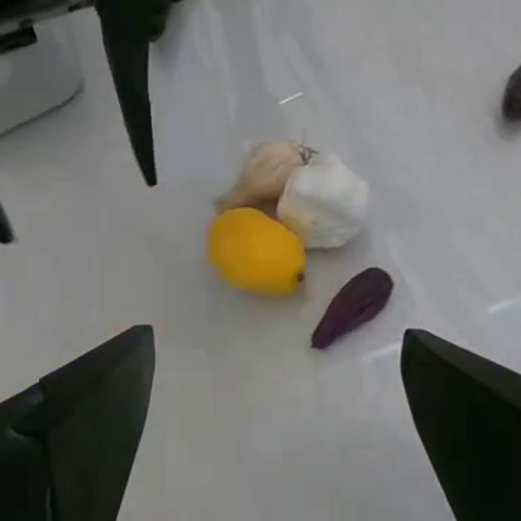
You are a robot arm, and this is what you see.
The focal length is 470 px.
Considering the yellow fruit near 258,249 and the beige bulb near 265,171, which is closer to the gripper's fingertip position?
the yellow fruit

In which horizontal direction in the image must the white garlic-like bulb near 324,201 be moved to line up with the gripper?
left

Please state how far the yellow fruit near 258,249 has to travel left/right, up/down and forward/back, in directions relative to the camera, to get to the tiny eggplant near 353,306.
right by 5.5 cm, down by 3.3 cm, forward by 0.1 cm

Is the gripper's fingertip position short of the white garlic-like bulb near 324,201 after moving 10 cm forward? Yes or no?
yes

The tiny eggplant is the goal: which vertical direction on screen gets the white garlic-like bulb near 324,201 there?
down

